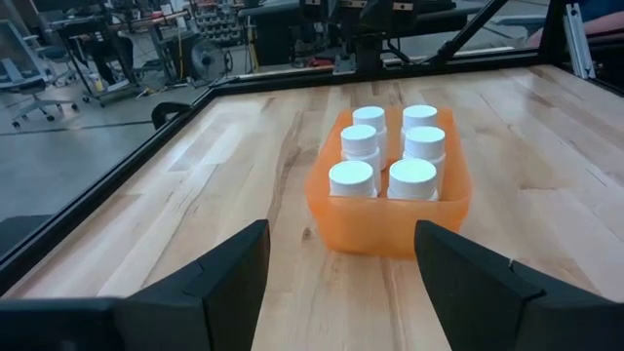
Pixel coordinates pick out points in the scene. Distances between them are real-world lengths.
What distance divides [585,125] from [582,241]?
0.248 metres

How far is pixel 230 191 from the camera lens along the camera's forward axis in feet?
1.316

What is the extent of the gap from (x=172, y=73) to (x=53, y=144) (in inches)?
51.80

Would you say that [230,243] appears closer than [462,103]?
Yes

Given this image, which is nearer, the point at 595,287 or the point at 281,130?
the point at 595,287

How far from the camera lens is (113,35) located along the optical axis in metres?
3.303

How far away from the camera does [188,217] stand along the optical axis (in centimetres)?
36.7

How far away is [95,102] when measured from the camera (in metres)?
3.734

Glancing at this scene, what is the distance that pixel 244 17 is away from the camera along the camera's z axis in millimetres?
1038

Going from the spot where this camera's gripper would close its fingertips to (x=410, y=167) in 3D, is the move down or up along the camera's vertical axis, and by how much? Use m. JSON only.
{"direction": "up", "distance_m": 0.029}

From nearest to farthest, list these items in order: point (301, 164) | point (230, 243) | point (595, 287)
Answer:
point (230, 243) → point (595, 287) → point (301, 164)

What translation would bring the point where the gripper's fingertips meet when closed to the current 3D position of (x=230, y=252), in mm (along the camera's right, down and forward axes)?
(-31, -1, -31)

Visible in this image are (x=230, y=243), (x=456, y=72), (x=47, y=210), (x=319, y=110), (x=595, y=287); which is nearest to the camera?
(x=230, y=243)

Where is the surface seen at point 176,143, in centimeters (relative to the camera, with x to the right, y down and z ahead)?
(-23.9, -6.0, 54.5)

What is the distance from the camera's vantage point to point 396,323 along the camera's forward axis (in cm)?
23.1

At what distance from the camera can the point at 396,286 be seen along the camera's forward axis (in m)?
0.255

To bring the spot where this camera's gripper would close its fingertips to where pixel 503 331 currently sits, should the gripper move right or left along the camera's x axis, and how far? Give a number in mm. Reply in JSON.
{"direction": "right", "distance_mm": 29}

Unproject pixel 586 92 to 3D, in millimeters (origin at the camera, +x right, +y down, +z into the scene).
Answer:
(452, -144, 519)

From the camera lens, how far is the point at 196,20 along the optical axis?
3.496 meters

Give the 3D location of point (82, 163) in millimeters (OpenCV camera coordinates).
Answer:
(-1764, -116, 2373)

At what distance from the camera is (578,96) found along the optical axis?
0.508 m

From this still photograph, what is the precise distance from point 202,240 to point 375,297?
188 millimetres

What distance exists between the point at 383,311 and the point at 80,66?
4399 millimetres

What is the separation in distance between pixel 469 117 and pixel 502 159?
0.130 meters

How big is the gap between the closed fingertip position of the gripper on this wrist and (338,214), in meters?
0.151

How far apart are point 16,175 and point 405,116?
3094 mm
